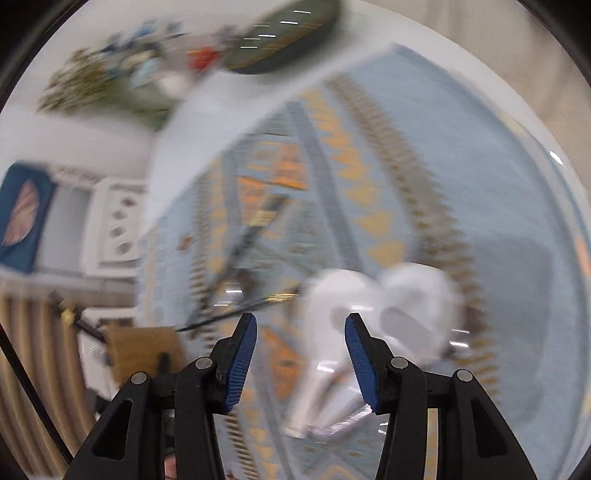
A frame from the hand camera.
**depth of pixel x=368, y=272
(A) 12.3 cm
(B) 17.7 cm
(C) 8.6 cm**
B

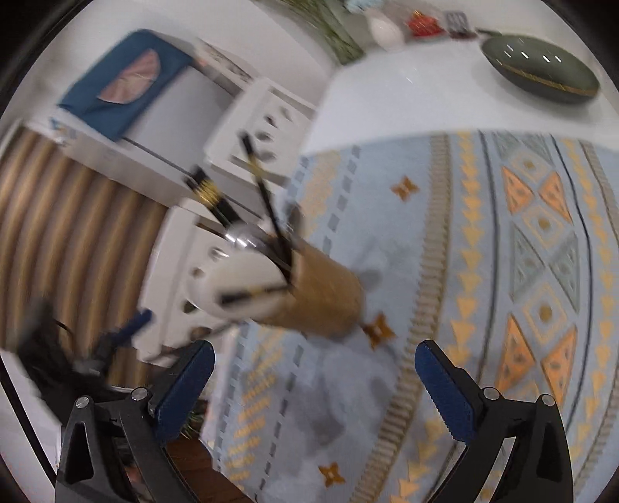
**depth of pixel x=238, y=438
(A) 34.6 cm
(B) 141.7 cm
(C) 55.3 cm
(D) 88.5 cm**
A

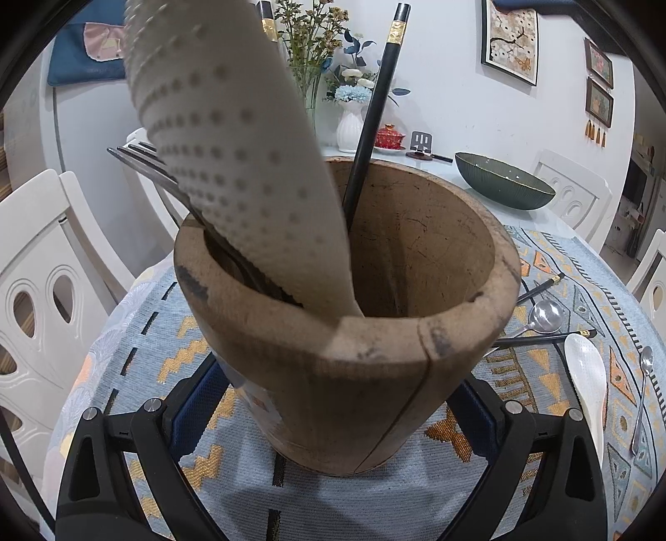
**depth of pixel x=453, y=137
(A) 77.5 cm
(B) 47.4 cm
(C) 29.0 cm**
A

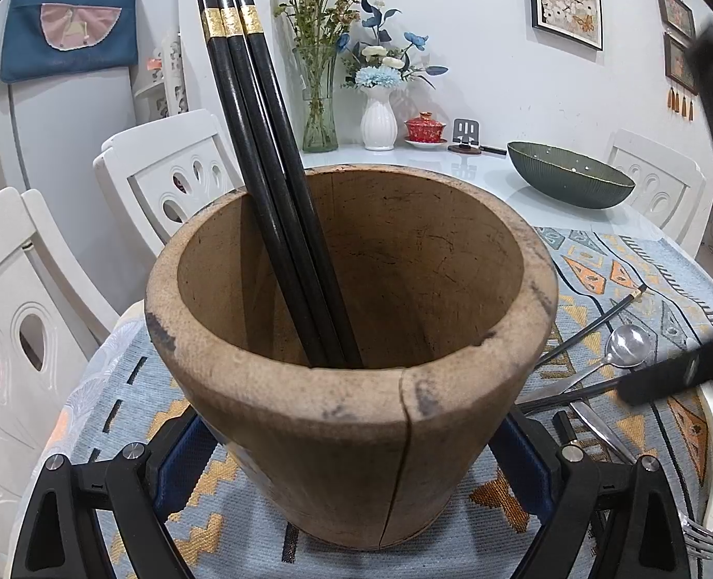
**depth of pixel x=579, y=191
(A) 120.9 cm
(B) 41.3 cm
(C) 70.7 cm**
B

